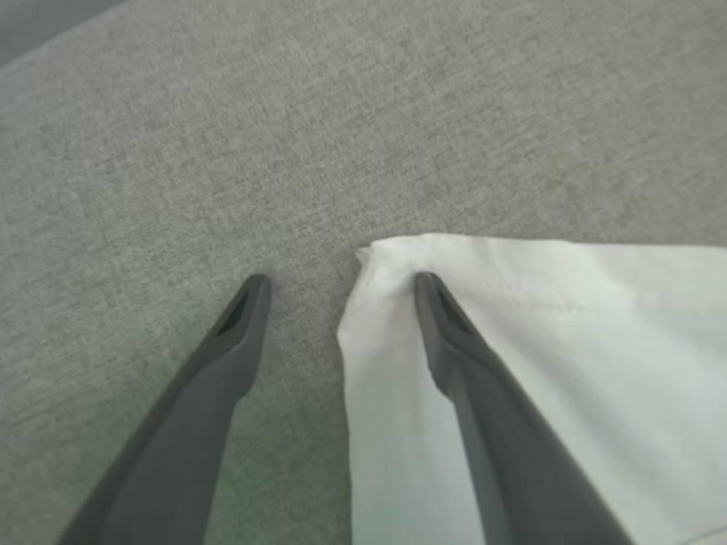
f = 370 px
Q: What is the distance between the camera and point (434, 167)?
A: 100 millimeters
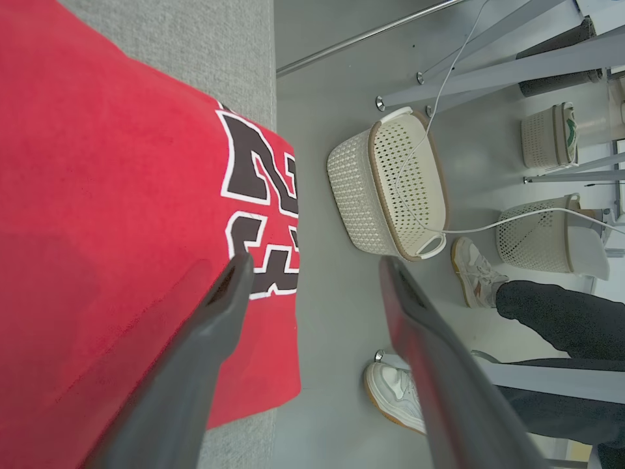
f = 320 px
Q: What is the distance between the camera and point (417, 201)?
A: 841 millimeters
